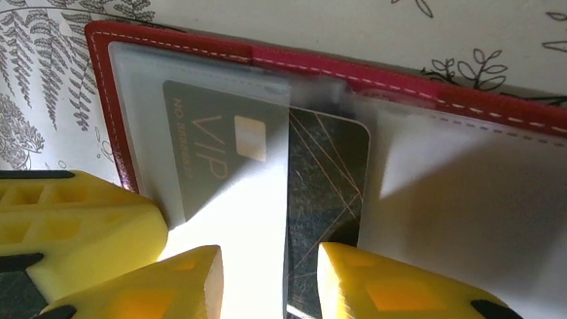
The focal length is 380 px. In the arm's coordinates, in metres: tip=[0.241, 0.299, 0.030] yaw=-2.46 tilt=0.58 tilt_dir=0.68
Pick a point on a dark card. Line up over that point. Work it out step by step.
Dark card: at (327, 176)
Going straight down, the gripper lands at: (286, 242)
Error right in the picture ~ 0.011 m
Error up in the picture ~ 0.025 m
Picture right, in the arm's axes = (cos(yaw), sin(yaw)) = (cos(-2.46), sin(-2.46)) = (-0.777, -0.630)
Picture up, in the arm's axes = (-sin(yaw), cos(yaw)) = (0.630, -0.777)
Move = error right * picture right + error up * picture up = 0.011 * (-0.777, -0.630) + 0.025 * (0.630, -0.777) = (0.007, -0.026) m
Goal = tip + move = (0.241, 0.299) + (0.007, -0.026) = (0.248, 0.273) m
Length of the move = sqrt(0.007**2 + (-0.026)**2) = 0.027 m
Lined up before moving (within 0.02 m)? 0.027 >= 0.02, so no
